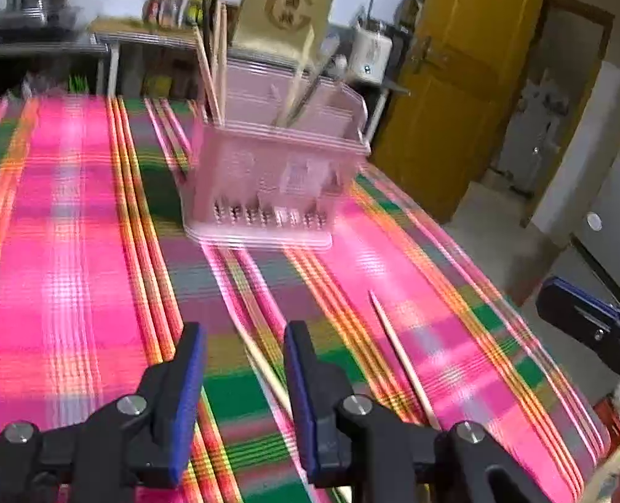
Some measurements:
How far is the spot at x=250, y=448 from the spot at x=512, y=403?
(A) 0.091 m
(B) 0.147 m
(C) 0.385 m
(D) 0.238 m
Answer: (D)
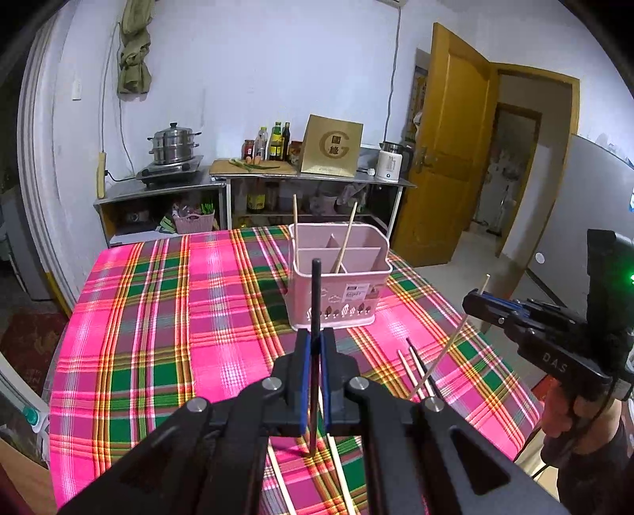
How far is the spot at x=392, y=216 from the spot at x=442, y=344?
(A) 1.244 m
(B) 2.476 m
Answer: (A)
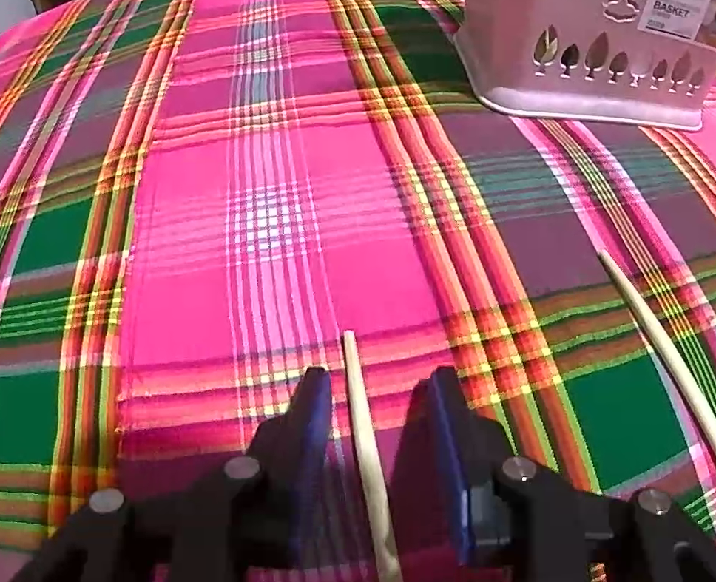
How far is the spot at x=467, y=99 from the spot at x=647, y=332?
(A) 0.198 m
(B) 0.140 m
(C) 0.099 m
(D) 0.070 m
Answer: (B)
